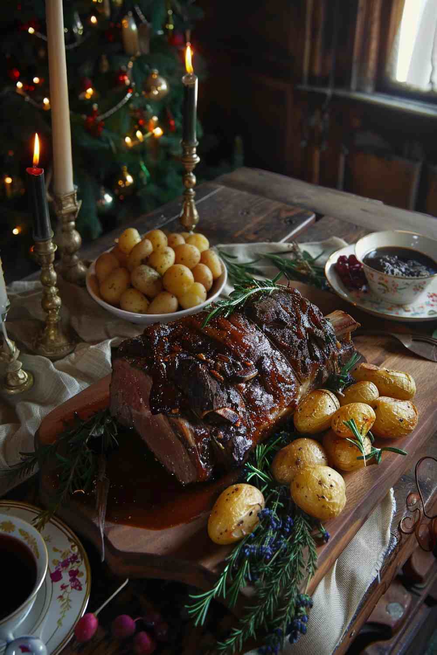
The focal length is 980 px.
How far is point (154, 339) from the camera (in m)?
1.123
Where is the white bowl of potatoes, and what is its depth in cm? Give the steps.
Pixel: (156, 276)
Opposite edges: (86, 282), (225, 269)
Span in the image = √((225 - 86)² + (282 - 269)²) = 140 px
Physical span ≈ 19.0 cm
Depth = focal length × physical span / span in the image = 980 × 19.0 / 140 = 133.0 cm
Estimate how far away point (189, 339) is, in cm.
112.7
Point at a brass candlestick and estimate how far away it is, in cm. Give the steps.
Pixel: (52, 306)
Opposite edges: (52, 232), (56, 358)
Span in the image = √((56 - 52)² + (358 - 232)²) = 126 px
Physical span ≈ 16.9 cm
Depth = focal length × physical span / span in the image = 980 × 16.9 / 126 = 131.4 cm
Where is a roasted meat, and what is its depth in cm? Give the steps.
Pixel: (224, 378)
Opposite edges: (122, 423), (354, 321)
Span in the image = √((354 - 122)² + (423 - 321)²) = 253 px
Physical span ≈ 28.8 cm
Depth = focal length × physical span / span in the image = 980 × 28.8 / 253 = 111.6 cm
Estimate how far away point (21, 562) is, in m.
0.985
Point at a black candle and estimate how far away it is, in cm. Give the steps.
Pixel: (39, 198)
Opposite edges: (35, 136), (43, 240)
Span in the image = √((43 - 35)² + (240 - 136)²) = 104 px
Physical span ≈ 13.1 cm
Depth = focal length × physical span / span in the image = 980 × 13.1 / 104 = 123.4 cm
